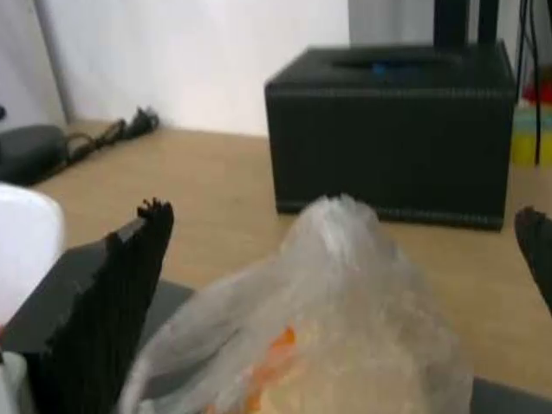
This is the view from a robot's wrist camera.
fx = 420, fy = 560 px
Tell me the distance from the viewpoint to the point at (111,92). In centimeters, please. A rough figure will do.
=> 71cm
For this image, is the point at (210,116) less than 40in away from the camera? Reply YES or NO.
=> YES
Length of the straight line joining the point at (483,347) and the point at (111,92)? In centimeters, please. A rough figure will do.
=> 65cm
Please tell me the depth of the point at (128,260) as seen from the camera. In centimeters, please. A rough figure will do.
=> 10cm
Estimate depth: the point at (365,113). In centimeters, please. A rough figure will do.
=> 33cm
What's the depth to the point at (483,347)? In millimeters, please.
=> 234mm
